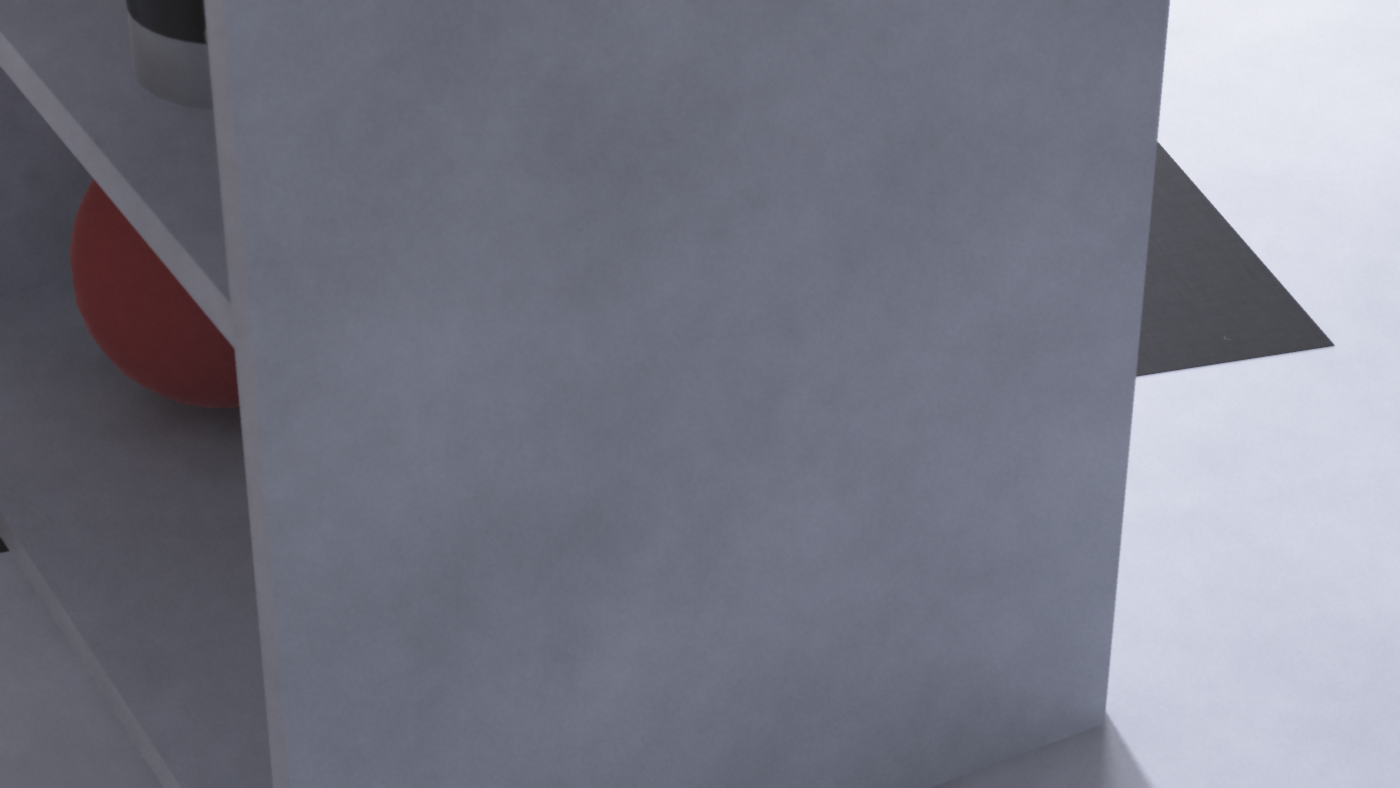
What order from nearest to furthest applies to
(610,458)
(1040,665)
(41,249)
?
(610,458)
(1040,665)
(41,249)

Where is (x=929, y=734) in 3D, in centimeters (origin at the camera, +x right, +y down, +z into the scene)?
(5.2, 7.7, 72.4)

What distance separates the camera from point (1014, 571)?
28.02 inches

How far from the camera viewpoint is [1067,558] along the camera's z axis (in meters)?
0.72

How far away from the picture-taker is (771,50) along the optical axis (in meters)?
0.61

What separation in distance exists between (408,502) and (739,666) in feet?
0.33

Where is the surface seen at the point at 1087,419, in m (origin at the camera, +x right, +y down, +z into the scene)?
(0.085, 0.006, 0.700)

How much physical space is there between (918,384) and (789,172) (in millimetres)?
68

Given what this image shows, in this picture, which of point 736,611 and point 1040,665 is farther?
point 1040,665

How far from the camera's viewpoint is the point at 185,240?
60.7cm

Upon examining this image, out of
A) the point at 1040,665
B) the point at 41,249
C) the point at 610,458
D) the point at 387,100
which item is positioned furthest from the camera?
the point at 41,249

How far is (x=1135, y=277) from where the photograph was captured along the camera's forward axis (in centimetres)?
68.6

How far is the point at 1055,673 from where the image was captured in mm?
735

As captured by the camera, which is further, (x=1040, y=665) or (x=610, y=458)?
(x=1040, y=665)

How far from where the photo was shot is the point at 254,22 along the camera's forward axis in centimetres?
54.8

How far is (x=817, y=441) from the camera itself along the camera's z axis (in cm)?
66.2

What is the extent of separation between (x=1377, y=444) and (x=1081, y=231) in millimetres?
216

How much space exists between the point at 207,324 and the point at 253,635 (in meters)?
0.09

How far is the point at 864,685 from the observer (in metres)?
0.70

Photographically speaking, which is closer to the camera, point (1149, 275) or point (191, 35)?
point (191, 35)

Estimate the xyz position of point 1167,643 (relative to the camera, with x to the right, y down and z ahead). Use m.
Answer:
(0.115, 0.061, 0.780)

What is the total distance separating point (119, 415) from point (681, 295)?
10.62 inches

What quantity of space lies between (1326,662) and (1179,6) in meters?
0.37
